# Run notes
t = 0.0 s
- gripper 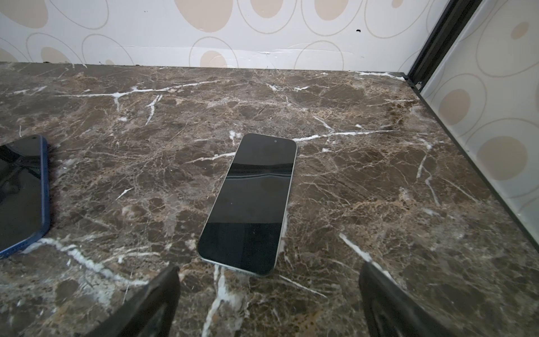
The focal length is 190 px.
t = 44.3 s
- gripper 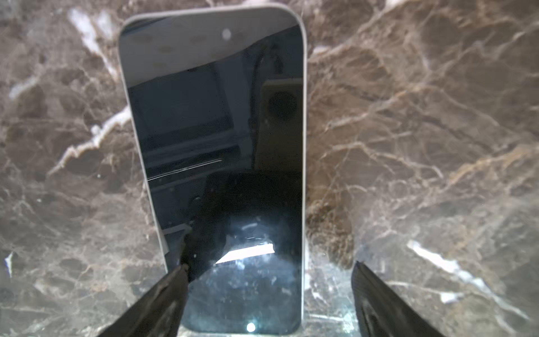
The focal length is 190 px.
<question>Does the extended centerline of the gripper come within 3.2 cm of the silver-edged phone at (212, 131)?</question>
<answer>no</answer>
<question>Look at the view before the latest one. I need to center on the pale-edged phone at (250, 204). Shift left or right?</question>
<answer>left</answer>
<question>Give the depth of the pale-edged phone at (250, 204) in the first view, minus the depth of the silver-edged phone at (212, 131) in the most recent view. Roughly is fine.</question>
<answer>11 cm</answer>
